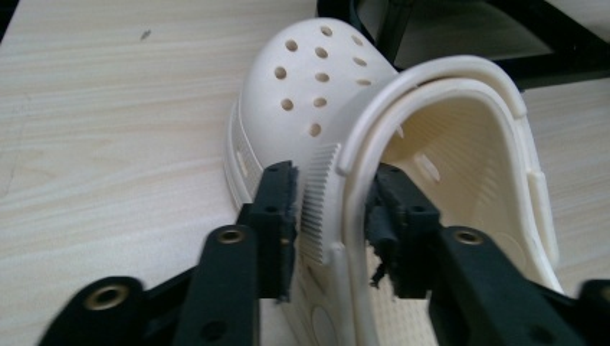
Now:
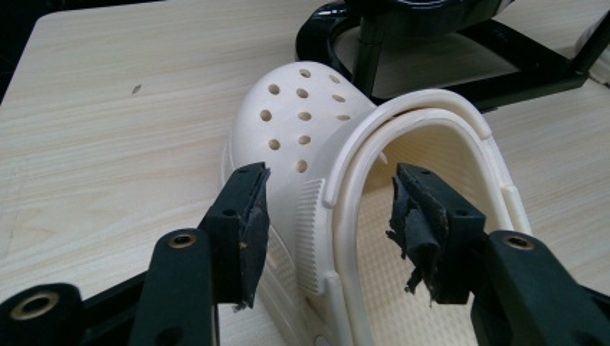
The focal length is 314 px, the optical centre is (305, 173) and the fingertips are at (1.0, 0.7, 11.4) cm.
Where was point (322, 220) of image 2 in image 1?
[334, 188]
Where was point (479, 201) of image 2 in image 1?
[501, 185]
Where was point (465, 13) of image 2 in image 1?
out of view
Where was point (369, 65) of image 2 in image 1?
[395, 30]
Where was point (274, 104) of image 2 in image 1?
[290, 62]
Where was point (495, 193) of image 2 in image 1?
[520, 178]
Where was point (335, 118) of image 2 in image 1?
[355, 83]
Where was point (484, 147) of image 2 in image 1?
[515, 127]
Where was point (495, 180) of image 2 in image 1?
[522, 164]
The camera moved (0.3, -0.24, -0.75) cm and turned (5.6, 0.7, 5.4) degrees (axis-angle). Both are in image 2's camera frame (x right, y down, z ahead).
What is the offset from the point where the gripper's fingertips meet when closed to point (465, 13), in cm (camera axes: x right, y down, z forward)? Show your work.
Same point in image 1: out of view, so can't triangulate
Depth: about 18.2 cm
Right of the camera: about 9.4 cm
Down from the camera: about -9.4 cm
Offset = (right, down, depth) - fingertips = (9.4, -9.4, 18.2) - (1.0, 0.7, 11.4) = (8.4, -10.1, 6.8) cm
Is that point where the fingertips would close? no
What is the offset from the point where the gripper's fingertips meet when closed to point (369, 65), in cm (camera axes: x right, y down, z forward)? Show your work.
Same point in image 1: (395, 30)
Lens distortion: small
Without the rotation = (395, 30) rotated by (-5.6, -0.7, -5.4) degrees = (376, 59)
Parallax in x = 376 - 369 = 7 px, too small to triangulate
Depth: about 21.2 cm
Right of the camera = (x - centre x) * depth / focal length = (369 - 305) * 21.2 / 314 = 4.3 cm
Down from the camera = (y - centre y) * depth / focal length = (65 - 173) * 21.2 / 314 = -7.3 cm
Offset = (right, down, depth) - fingertips = (4.3, -7.3, 21.2) - (1.0, 0.7, 11.4) = (3.3, -8.0, 9.8) cm
Is that point where the fingertips would close? no
